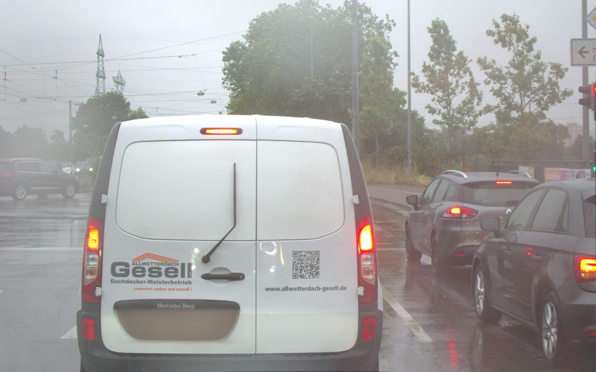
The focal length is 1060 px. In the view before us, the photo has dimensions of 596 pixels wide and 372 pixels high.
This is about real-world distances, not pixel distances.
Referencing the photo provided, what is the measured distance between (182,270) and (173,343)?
1.29ft

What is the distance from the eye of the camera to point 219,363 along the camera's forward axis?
572 cm

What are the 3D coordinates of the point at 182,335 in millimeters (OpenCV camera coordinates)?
(-615, 829, 5772)

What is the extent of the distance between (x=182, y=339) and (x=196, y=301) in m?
0.22

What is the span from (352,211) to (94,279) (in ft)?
4.78

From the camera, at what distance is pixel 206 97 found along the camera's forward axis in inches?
227

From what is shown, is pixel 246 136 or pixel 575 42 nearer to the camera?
pixel 246 136

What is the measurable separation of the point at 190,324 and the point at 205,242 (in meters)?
0.44

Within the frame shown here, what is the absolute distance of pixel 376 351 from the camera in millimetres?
5771

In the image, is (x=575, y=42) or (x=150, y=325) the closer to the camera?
(x=150, y=325)

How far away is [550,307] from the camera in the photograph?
780cm

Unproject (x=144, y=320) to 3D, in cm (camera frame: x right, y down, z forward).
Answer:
(-82, 74, 577)

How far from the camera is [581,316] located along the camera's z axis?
734cm

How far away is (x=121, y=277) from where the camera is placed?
5767 millimetres

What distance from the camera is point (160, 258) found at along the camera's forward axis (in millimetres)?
5777

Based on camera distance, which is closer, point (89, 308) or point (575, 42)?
point (89, 308)

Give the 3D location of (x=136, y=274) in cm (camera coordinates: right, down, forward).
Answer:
(-87, 50, 578)

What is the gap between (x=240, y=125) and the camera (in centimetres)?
588

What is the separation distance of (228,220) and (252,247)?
0.20 meters

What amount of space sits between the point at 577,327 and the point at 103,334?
3.31 meters

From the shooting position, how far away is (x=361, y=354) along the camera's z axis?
18.9 feet
